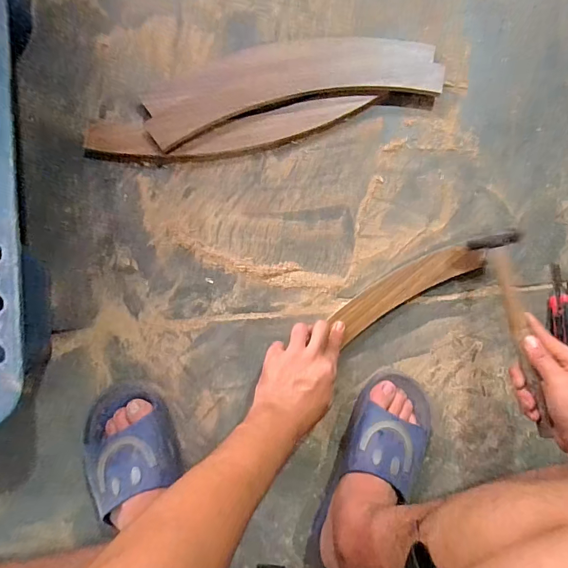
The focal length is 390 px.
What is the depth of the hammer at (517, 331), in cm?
51.3
